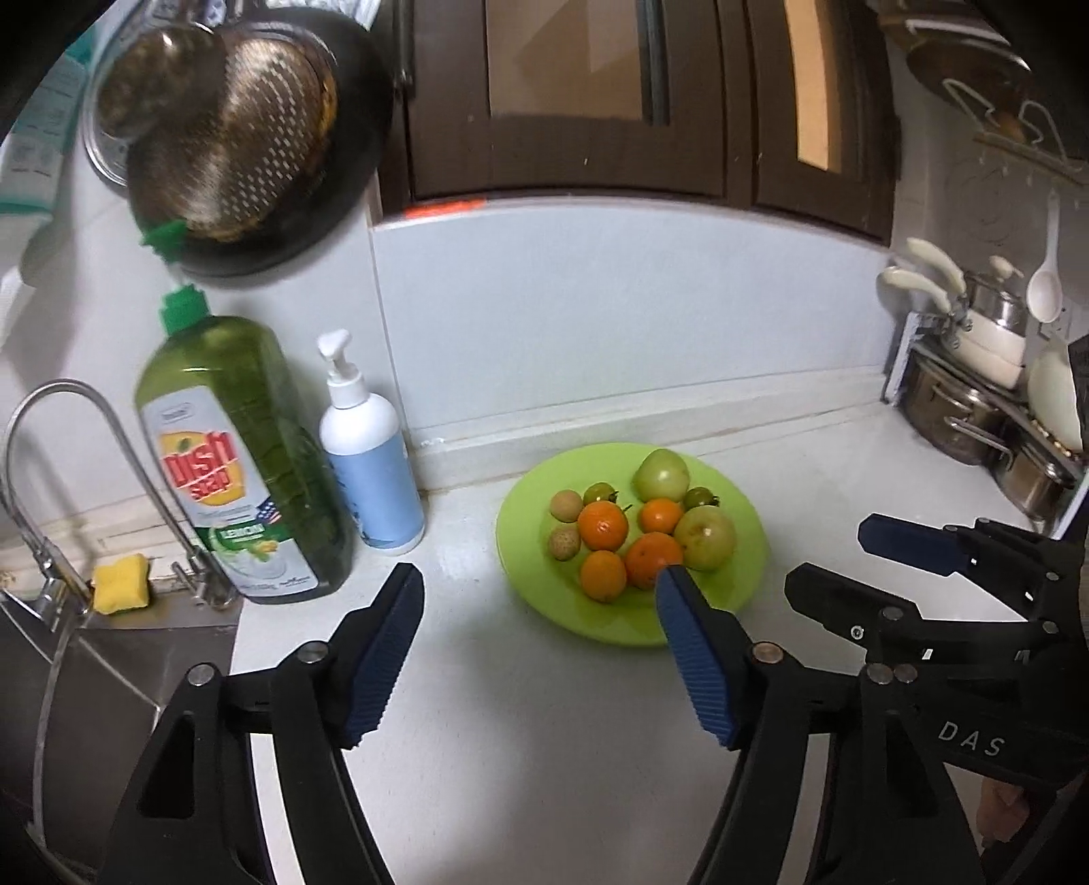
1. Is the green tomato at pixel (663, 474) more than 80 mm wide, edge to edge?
No.
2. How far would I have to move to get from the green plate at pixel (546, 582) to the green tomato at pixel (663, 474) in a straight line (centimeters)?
13.3 cm.
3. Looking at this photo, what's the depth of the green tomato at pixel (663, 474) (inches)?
13.3 in.
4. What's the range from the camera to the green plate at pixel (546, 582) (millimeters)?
291 mm.
